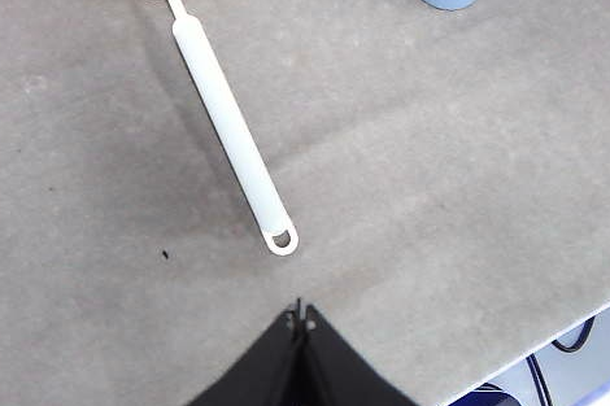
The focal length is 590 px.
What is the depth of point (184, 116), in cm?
38.2
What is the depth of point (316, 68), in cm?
40.7
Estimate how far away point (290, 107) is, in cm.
39.3
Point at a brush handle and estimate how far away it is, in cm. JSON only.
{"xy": [274, 223], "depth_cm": 35.4}
